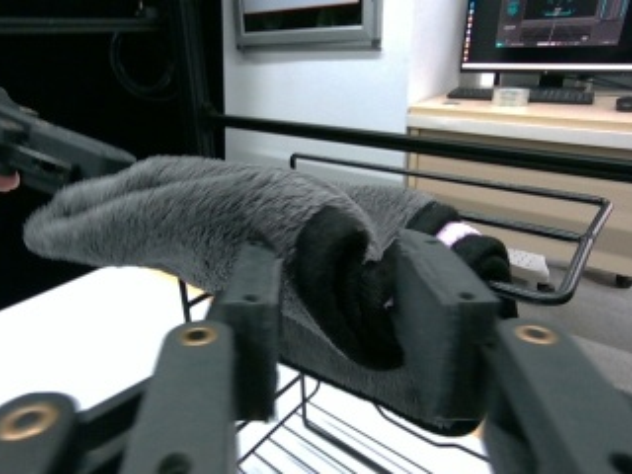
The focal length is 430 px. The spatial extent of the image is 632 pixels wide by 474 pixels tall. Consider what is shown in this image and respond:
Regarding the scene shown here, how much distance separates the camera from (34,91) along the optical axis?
126.2cm

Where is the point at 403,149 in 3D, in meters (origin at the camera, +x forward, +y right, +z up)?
(1.159, 0.234, 0.236)

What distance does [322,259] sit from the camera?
121mm

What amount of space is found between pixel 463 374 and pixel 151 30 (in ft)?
5.53

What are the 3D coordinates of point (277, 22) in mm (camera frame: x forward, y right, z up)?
(1559, -142, 784)

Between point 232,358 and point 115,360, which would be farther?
point 115,360

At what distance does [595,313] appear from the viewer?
5.264 feet

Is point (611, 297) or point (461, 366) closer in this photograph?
point (461, 366)

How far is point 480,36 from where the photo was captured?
1.59m

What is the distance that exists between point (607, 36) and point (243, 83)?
4.182 feet

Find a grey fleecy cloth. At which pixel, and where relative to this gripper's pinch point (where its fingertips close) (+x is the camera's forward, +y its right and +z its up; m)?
(210, 212), offset (0.019, -0.038, 0.014)

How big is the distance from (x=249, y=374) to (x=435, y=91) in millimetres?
1617

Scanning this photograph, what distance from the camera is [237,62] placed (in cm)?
174.5

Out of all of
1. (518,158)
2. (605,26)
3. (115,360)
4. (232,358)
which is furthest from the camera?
(605,26)

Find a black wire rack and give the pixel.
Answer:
(579, 241)

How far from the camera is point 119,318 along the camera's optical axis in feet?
1.88

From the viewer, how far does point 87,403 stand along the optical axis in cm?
43.5

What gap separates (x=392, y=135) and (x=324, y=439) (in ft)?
3.05

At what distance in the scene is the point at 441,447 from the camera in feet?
1.27
